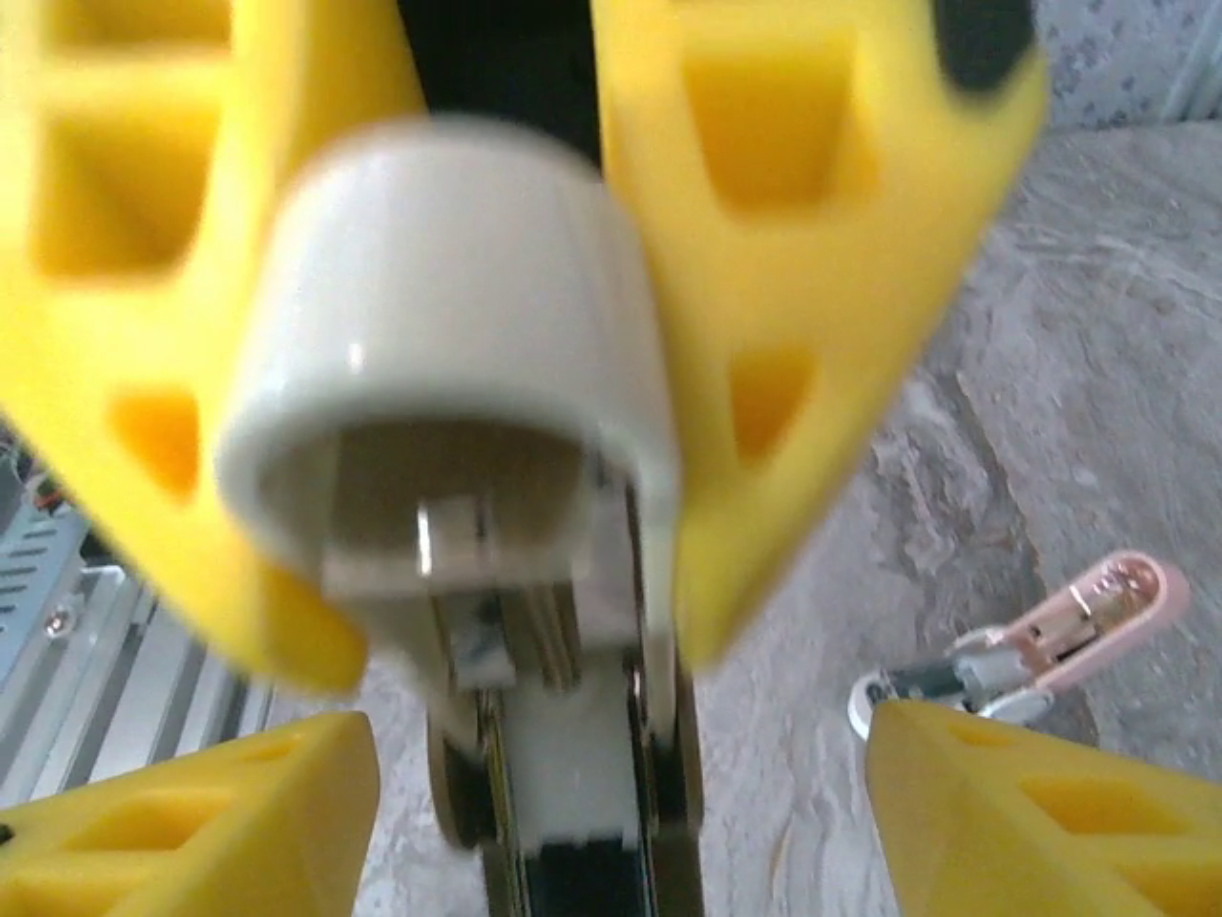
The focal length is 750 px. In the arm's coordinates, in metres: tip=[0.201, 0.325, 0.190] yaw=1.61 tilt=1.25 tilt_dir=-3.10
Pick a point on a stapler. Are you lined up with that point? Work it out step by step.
Stapler: pixel (449, 344)
Spot straight below the gripper: (622, 741)
Gap right in the picture: about -0.006 m
Gap up in the picture: about -0.020 m (as if seen from straight overhead; perspective puts the point's pixel above the landing spot)
Picture right, in the arm's axes = (cos(yaw), sin(yaw)) = (cos(1.61), sin(1.61)) = (-0.039, 0.999)
Picture up, in the arm's axes = (-sin(yaw), cos(yaw)) = (-0.999, -0.039)
Move = gap right * picture right + gap up * picture up = -0.006 * (-0.039, 0.999) + (-0.020) * (-0.999, -0.039) = (0.020, -0.005) m
Target = tip + move = (0.201, 0.325) + (0.020, -0.005) = (0.221, 0.320) m
Length of the move = sqrt(0.020^2 + (-0.005)^2) = 0.021 m
Lined up (within 0.02 m)? 0.021 >= 0.02, so no
